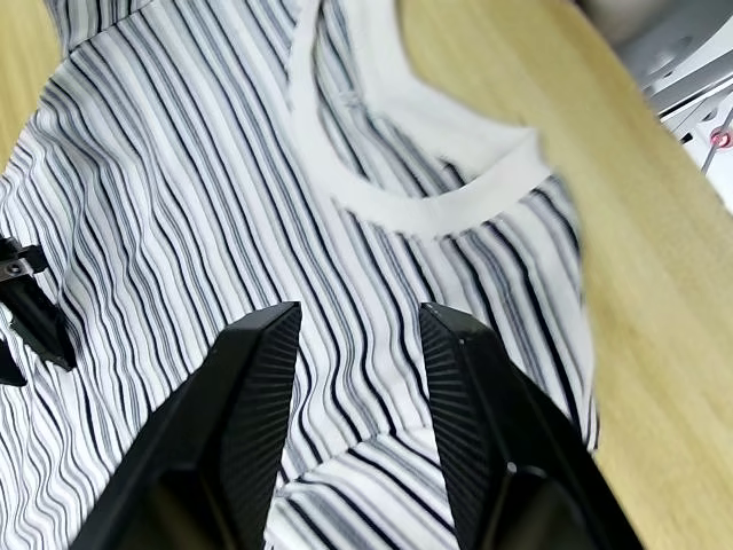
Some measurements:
Depth of the white collar seen at <430, 215> from the viewer?
a) 0.078 m
b) 0.151 m
b

What's the range from the camera to the surface at <181, 287>?
a) 0.200 m
b) 0.111 m
a

Depth reading at the surface at <339, 206>?
a) 0.167 m
b) 0.077 m
c) 0.789 m
d) 0.363 m
a

Could you figure out which of the surface at <20, 229> and the surface at <434, 108> is farther away?
a) the surface at <20, 229>
b) the surface at <434, 108>
a

What's the depth of the surface at <17, 355> in this frame?
a) 0.382 m
b) 0.243 m
b

What distance is there between the white collar seen at <430, 215> and the surface at <17, 355>?
a) 1.018 m
b) 0.164 m
c) 0.554 m
d) 0.302 m
d

I need to know which is nearer the camera, the surface at <226, 150> or the surface at <346, 306>.
a) the surface at <346, 306>
b) the surface at <226, 150>
a

